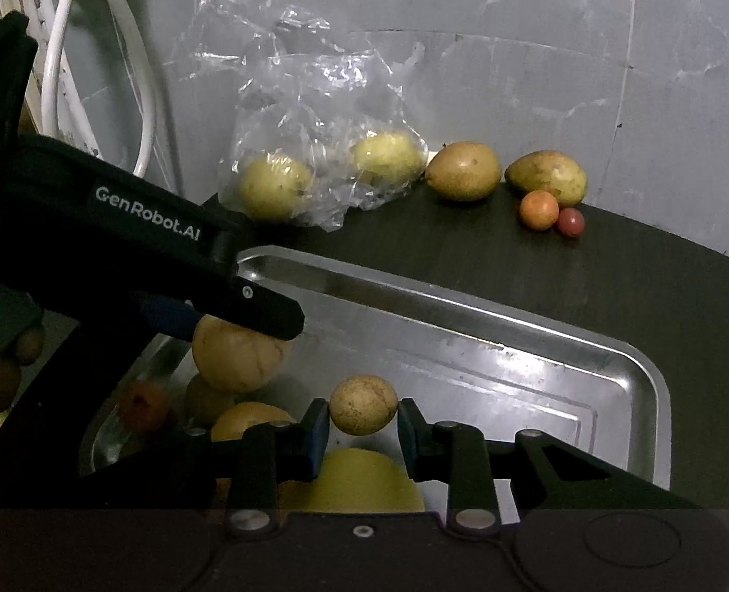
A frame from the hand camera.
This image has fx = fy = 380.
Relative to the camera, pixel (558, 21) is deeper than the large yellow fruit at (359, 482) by 104 mm.
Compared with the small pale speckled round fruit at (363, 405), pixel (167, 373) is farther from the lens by 98 mm.
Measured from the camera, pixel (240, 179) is 296 mm away.
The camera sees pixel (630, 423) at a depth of 172 mm.
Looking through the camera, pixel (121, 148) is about 480 mm away.
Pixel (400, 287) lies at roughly 236 mm from the camera.
